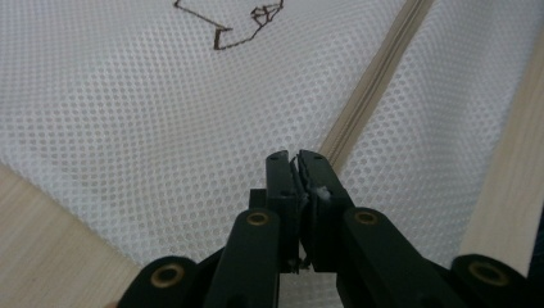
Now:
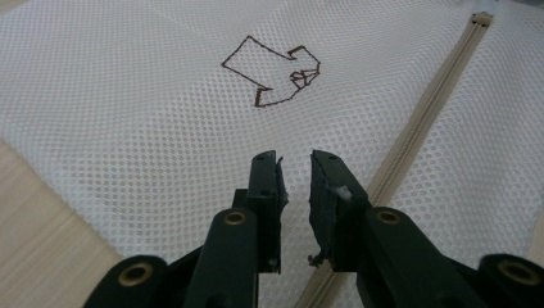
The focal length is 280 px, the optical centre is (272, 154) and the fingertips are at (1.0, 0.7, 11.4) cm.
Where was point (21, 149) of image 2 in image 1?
out of view
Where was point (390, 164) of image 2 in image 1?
[352, 109]
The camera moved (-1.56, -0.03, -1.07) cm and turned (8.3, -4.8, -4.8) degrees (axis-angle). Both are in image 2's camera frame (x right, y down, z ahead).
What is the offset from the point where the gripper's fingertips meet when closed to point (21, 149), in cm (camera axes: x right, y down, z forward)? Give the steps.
Match in image 1: out of view, so can't triangulate
Estimated depth ≈ 17.1 cm
Right of the camera ≈ -15.5 cm
Down from the camera ≈ -0.3 cm
Offset = (right, down, depth) - fingertips = (-15.5, -0.3, 17.1) - (1.0, 0.7, 11.4) = (-16.5, -1.0, 5.7) cm
Between the fingers? no
